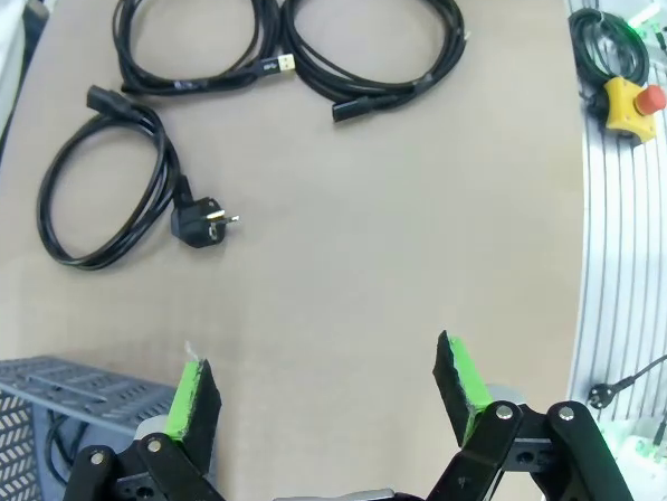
1. What's the straight distance from the surface at [57, 298] over to the surface at [193, 429]?
(1) 31cm
(2) 63cm
(3) 15cm
1
2. What distance is the surface at [60, 140] from the camera at?
(1) 58cm
(2) 33cm
(3) 103cm
2
3. Which is further off, the surface at [465, 198] or the surface at [193, 429]?
(1) the surface at [193, 429]
(2) the surface at [465, 198]
2
4. Which is more close to camera, the surface at [503, 160] or the surface at [87, 459]?
(1) the surface at [503, 160]
(2) the surface at [87, 459]
2
5. Is the surface at [57, 298] less than 10cm from the camera?
(1) No
(2) Yes
1
6. Need depth of the surface at [549, 452] from the camera.
(1) 9cm
(2) 14cm
1
